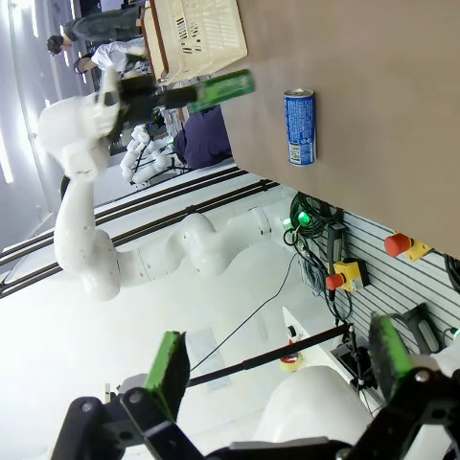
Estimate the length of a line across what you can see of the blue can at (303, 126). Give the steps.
Physical span ≈ 4.9 cm
Endpoints: (287, 128), (315, 126)
Span in the image = √((315 − 287)² + (128 − 126)²) = 28 px
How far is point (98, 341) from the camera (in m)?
1.58
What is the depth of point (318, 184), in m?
0.68
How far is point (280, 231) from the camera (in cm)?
108.0
